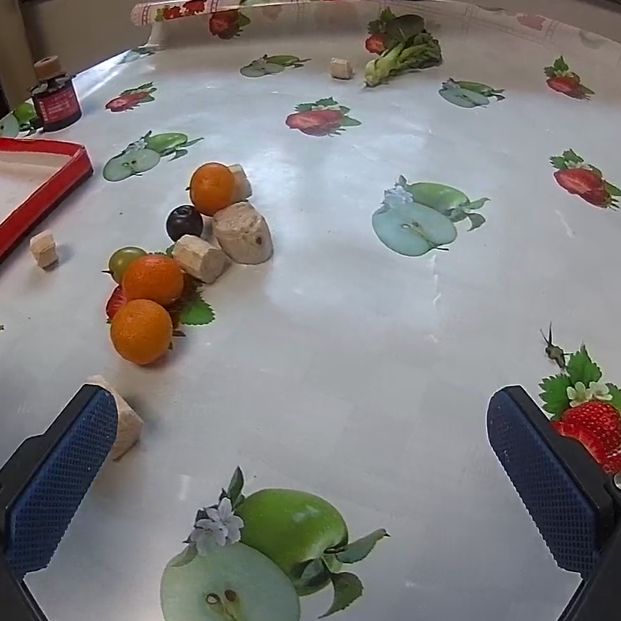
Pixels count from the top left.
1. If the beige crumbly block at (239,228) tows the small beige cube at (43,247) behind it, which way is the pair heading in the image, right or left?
right
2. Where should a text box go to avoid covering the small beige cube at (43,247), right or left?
right
